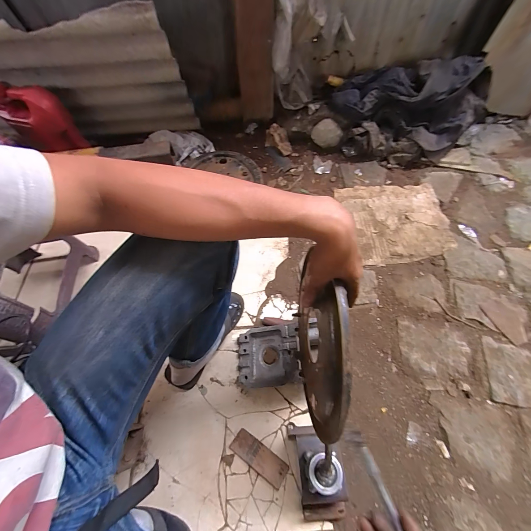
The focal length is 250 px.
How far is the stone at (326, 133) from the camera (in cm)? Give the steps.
Opposite edges: (316, 124), (337, 145)
True size ≈ 11.1 cm
Size in the image = √((337 - 316)² + (145 - 124)²) = 30 px
Depth = focal length × true size / size in the image = 250 × 11.1 / 30 = 92.5 cm
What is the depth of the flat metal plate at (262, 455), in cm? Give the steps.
Opposite edges: (234, 436), (284, 479)
True size ≈ 14.0 cm
Size in the image = √((284 - 234)² + (479 - 436)²) = 66 px
Depth = focal length × true size / size in the image = 250 × 14.0 / 66 = 53.0 cm
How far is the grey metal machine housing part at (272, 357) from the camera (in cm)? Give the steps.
Opposite edges: (269, 326), (269, 387)
True size ≈ 15.0 cm
Size in the image = 387 - 326 = 61 px
Depth = focal length × true size / size in the image = 250 × 15.0 / 61 = 61.5 cm
